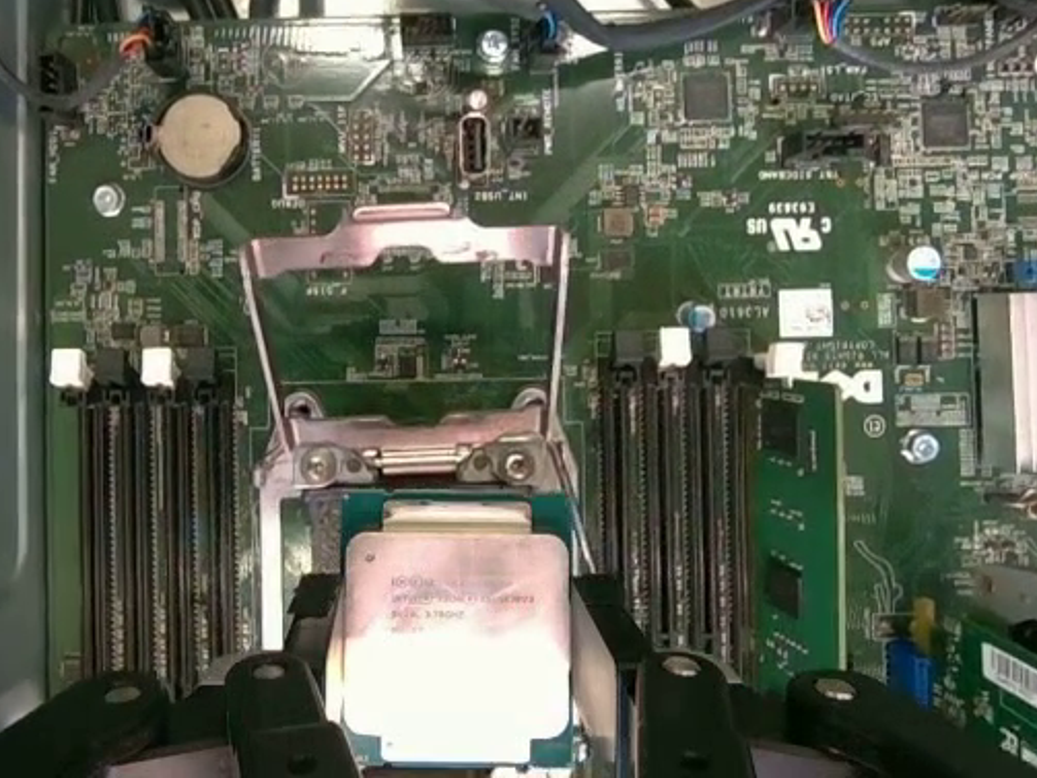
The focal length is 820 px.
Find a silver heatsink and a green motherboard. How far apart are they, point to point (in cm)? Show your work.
Silver heatsink: at (1023, 329), depth ≈ 18.4 cm
Green motherboard: at (753, 190), depth ≈ 19.8 cm
Offset across the image ≈ 6.6 cm
Depth offset = 19.8 - 18.4 = 1.4 cm
Distance = √(offset across the image² + depth offset²) = √(6.6² + 1.4²) = 6.7 cm
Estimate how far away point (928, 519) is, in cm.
19.4
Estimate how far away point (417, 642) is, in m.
0.155
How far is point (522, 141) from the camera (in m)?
0.196
